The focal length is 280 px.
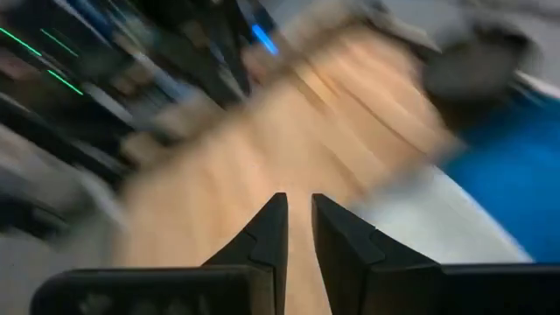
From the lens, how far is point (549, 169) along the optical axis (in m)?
0.262

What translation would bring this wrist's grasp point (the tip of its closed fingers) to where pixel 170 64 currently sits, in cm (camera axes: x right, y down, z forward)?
(-9.4, -9.1, 11.0)

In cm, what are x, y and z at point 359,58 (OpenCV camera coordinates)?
(15.7, -19.3, 55.1)

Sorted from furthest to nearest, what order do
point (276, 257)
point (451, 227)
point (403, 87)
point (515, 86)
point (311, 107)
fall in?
point (311, 107)
point (403, 87)
point (515, 86)
point (451, 227)
point (276, 257)

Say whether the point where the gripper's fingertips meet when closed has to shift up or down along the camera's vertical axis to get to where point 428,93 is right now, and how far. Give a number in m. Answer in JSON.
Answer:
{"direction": "up", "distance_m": 0.099}

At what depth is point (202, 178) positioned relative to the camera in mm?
567

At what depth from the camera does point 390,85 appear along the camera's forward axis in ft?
1.554

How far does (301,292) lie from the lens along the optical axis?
0.351m

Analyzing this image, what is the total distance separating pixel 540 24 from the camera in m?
0.398

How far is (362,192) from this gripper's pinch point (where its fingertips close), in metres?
0.300

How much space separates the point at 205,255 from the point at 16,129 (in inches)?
19.06

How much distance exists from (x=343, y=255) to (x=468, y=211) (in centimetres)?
26.8

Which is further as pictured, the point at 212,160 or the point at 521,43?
the point at 212,160

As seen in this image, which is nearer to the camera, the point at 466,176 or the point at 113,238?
the point at 466,176

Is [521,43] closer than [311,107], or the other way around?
[521,43]

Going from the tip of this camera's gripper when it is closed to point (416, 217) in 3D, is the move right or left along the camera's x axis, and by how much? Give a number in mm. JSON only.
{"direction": "right", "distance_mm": 137}

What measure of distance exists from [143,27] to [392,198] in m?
0.327

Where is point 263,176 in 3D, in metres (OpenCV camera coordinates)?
(-0.025, 0.032, 0.492)

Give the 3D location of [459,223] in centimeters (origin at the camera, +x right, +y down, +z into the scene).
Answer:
(17.7, 6.4, 27.6)

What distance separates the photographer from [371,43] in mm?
559

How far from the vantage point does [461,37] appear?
37.5 centimetres

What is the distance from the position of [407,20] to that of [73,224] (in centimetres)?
88.8

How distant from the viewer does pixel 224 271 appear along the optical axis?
34 millimetres

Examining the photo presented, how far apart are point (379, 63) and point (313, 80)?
0.128 metres

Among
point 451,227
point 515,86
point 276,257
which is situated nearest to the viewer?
point 276,257

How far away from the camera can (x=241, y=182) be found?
20.01 inches

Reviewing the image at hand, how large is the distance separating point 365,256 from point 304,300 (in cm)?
32.2
